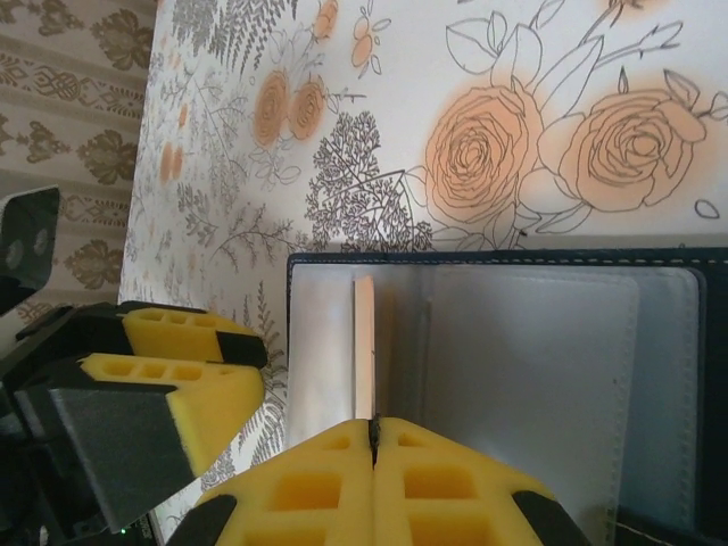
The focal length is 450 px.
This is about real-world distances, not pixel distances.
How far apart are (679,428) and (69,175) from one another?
63.6 centimetres

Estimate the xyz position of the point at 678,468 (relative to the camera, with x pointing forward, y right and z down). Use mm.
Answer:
(80, 57, 36)

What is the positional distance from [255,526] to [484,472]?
0.034 metres

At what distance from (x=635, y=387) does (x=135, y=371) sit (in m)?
0.152

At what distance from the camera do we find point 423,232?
0.459 ft

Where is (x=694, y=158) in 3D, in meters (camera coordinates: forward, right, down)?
(0.084, 0.063, -0.022)

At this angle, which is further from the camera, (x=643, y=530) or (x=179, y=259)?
(x=179, y=259)

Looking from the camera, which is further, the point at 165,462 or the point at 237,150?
the point at 237,150

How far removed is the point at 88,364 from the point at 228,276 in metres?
0.117

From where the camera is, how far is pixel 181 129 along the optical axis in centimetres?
37.4

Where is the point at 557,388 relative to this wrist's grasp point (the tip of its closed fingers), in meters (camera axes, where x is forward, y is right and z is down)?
(0.004, 0.041, -0.010)

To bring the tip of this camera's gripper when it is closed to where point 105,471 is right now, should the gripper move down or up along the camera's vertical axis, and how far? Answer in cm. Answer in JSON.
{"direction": "down", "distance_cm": 3.1}

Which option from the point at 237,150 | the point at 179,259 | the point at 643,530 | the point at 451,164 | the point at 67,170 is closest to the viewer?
the point at 643,530

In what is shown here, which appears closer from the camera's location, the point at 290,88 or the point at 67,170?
the point at 290,88

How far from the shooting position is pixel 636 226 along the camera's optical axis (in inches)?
3.60

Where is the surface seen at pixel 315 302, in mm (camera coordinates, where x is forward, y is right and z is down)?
(154, -18, 10)

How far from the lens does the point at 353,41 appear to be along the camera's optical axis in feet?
0.585

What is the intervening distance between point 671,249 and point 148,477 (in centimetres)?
16.7

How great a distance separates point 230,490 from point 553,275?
7.8 cm

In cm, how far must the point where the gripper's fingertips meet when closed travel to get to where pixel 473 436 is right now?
3.2

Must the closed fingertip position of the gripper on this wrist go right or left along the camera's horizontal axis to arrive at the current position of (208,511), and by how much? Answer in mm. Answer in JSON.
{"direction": "left", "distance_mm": 22}

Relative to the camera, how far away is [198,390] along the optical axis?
0.501ft

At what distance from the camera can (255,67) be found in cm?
25.6

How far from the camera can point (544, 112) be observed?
0.110 m

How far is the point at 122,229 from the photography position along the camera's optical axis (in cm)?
58.5

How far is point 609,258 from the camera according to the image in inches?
3.67

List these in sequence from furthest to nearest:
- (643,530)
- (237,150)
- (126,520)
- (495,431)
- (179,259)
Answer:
(179,259) → (237,150) → (126,520) → (495,431) → (643,530)
